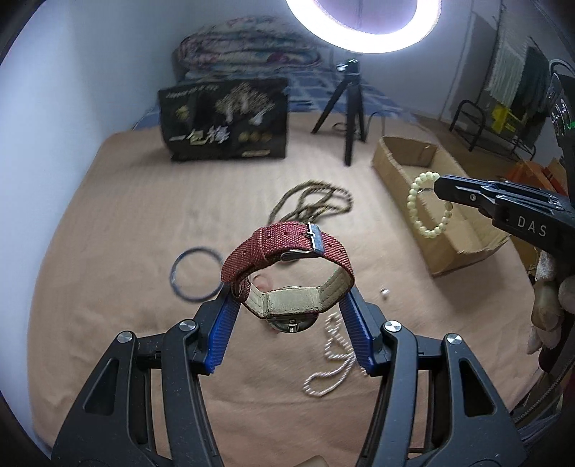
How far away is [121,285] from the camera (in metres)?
0.222

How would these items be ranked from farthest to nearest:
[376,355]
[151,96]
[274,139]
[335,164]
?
1. [151,96]
2. [335,164]
3. [274,139]
4. [376,355]

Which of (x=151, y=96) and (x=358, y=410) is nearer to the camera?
(x=358, y=410)

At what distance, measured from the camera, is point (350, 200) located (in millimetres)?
332

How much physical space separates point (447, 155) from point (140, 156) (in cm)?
66.0

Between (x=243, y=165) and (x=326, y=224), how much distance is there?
7.27 inches

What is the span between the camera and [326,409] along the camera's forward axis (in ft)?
0.529

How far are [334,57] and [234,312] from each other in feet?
5.487

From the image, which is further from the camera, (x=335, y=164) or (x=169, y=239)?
(x=335, y=164)

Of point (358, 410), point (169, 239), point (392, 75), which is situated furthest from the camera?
point (392, 75)

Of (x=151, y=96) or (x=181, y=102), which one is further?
(x=151, y=96)

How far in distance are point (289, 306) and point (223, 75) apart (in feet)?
3.684

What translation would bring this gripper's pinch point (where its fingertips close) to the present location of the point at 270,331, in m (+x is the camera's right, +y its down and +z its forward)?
(-0.018, 0.074, 0.081)

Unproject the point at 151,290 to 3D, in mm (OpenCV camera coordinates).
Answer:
(-167, 77, 226)

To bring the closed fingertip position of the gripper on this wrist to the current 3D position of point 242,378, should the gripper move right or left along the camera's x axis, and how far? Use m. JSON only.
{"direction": "left", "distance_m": 0.046}

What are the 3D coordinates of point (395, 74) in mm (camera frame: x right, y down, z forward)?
(870, -1232, 1325)

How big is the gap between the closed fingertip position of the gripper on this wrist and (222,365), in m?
0.136

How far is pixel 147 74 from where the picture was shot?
56.9 centimetres

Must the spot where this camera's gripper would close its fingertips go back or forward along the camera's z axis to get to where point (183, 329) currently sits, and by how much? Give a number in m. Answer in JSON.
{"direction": "back", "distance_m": 0.060}

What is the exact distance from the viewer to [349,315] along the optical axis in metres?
0.096

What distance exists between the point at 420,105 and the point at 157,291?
2230 mm

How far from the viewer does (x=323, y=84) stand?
807 millimetres

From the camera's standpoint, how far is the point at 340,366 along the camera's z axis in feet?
0.618

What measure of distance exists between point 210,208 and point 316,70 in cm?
110.3

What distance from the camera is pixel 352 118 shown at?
1.195ft

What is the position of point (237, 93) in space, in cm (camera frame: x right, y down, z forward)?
(-8.3, -21.8, 30.9)

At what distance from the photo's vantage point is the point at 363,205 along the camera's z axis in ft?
1.088
